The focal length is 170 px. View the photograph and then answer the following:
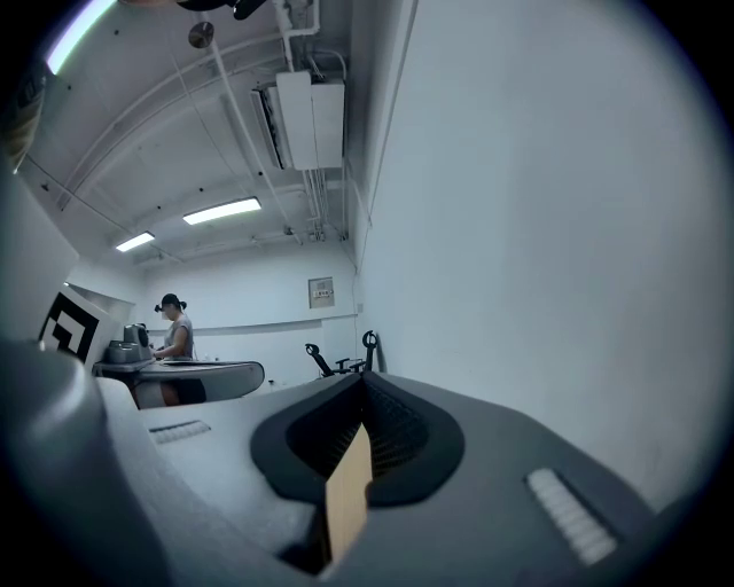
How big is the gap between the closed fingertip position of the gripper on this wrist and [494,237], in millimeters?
371

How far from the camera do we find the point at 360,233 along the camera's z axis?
2.094 m

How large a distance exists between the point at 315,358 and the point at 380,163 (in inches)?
83.19

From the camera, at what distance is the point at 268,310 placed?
2.852 metres

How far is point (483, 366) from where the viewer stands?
0.356 m

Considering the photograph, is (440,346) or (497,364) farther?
(440,346)

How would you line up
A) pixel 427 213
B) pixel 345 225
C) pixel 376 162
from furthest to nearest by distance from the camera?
pixel 345 225
pixel 376 162
pixel 427 213

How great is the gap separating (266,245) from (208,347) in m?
2.352

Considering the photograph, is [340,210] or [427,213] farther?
[340,210]

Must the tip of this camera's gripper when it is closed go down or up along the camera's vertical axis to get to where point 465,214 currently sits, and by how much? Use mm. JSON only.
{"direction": "up", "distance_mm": 238}

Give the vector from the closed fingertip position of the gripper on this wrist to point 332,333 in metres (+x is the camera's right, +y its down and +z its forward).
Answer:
(-0.539, 0.679, 2.753)

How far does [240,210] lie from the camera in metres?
1.774

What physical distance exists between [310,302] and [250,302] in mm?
1142

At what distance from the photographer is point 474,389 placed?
38.3 cm

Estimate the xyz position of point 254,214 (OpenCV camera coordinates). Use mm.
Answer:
(-1829, -1244, 2474)

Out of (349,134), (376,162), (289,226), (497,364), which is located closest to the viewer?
(497,364)

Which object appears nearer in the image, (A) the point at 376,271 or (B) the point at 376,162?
(B) the point at 376,162

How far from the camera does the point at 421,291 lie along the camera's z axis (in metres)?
0.681

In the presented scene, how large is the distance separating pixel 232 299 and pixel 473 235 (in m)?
3.702

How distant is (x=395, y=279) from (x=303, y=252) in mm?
2573

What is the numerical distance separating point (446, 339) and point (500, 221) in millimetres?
384

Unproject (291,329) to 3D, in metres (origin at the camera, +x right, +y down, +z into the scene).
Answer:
(-1.264, 0.696, 2.865)

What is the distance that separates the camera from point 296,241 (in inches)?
124.08

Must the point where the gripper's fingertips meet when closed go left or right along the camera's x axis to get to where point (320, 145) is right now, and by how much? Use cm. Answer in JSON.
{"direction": "left", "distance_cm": 38.8}

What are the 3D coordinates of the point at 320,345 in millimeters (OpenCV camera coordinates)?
(-751, 960, 2856)

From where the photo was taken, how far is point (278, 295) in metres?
2.920

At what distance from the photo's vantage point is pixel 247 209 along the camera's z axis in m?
1.792
